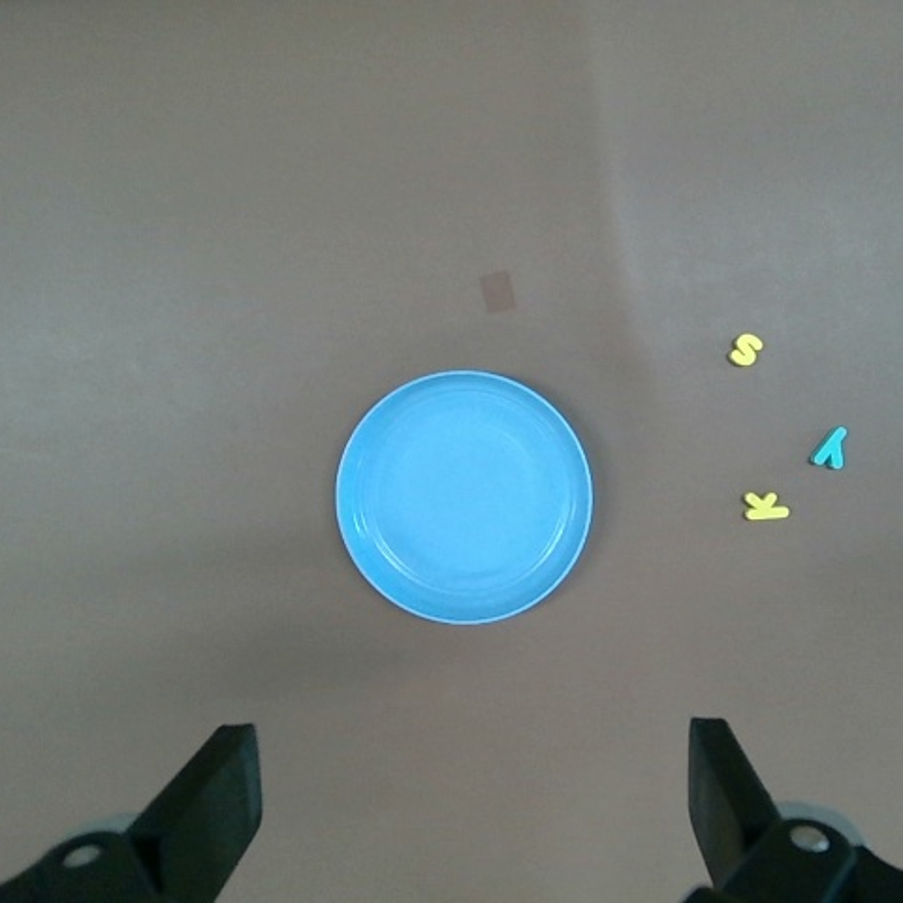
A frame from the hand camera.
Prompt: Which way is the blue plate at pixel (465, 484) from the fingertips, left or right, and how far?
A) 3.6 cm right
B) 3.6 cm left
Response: B)

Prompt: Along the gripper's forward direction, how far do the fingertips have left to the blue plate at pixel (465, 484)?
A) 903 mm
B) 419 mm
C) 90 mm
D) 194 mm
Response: B)

